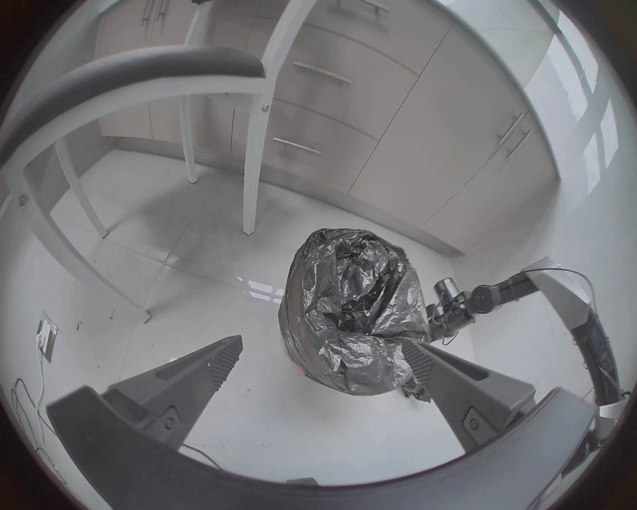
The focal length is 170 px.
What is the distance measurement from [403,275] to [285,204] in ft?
1.649

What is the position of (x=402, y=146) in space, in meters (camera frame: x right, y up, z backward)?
(0.261, 0.337, -0.449)

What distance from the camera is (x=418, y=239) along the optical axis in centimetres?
84.9

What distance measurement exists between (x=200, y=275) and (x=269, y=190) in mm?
418

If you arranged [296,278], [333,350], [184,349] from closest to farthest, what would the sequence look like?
1. [333,350]
2. [296,278]
3. [184,349]

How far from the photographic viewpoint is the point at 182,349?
0.286 meters

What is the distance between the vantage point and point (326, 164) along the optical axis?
0.533m

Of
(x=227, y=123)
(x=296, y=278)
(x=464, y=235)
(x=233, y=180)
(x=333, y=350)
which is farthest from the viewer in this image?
(x=464, y=235)

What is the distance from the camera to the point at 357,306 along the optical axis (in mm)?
247

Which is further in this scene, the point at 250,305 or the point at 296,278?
the point at 250,305

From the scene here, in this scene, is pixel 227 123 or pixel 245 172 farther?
pixel 227 123

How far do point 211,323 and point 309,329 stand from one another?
0.302 metres

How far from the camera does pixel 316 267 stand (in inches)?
8.50

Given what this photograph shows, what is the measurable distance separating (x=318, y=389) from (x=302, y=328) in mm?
295

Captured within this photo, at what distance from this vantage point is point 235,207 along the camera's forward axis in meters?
0.540

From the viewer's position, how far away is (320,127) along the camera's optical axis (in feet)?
1.431

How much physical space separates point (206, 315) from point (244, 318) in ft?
0.299

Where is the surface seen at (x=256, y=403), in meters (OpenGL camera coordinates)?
(-0.135, -0.323, -0.284)

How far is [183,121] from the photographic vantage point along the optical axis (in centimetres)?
33.3

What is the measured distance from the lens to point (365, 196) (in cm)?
62.3

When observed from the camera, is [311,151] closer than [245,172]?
No

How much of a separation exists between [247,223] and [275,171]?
0.944 feet

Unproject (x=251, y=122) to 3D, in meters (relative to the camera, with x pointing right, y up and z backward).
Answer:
(-0.123, 0.238, -0.250)
